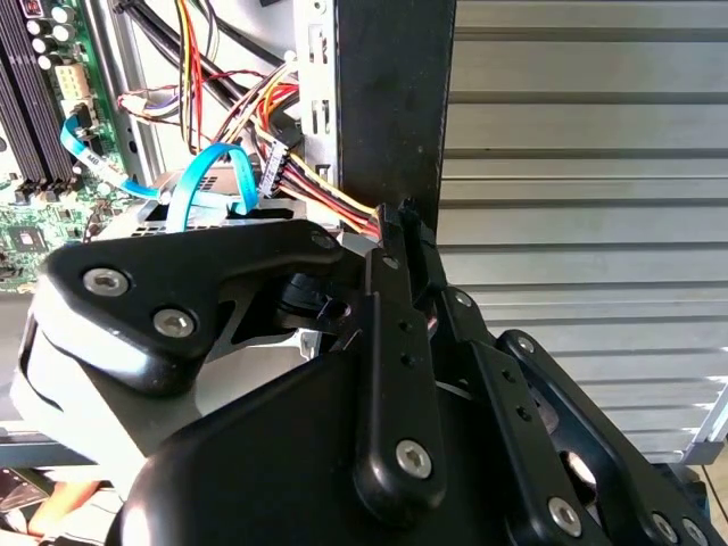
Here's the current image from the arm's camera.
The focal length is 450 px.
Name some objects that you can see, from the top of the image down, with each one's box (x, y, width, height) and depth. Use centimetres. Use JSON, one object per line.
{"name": "black RAM module", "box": [0, 0, 73, 180], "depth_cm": 27.2}
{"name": "green motherboard", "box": [0, 0, 131, 293], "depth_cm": 33.2}

